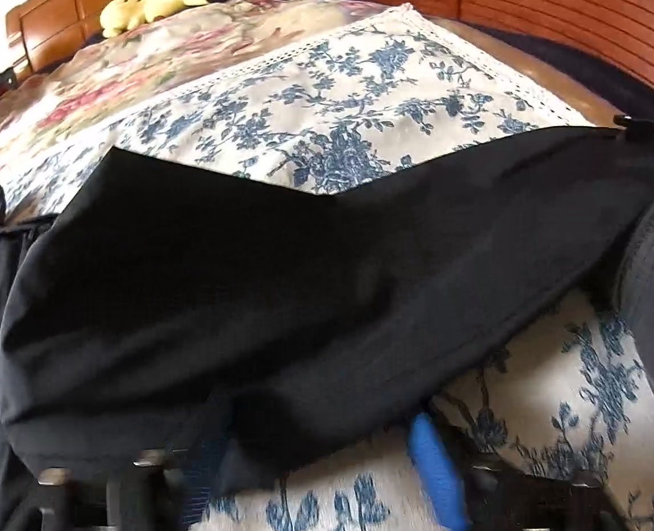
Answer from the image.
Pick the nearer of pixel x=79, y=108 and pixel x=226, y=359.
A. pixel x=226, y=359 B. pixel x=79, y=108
A.

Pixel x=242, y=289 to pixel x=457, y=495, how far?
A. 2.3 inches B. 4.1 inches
B.

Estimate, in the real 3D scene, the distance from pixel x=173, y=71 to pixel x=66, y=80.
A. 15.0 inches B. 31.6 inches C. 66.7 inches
B.

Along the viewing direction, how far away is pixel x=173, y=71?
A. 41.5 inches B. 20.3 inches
B.

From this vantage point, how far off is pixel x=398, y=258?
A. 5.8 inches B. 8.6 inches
A.

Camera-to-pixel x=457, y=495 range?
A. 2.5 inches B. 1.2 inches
A.

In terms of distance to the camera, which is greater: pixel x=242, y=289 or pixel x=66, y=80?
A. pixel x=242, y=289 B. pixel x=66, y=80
B.

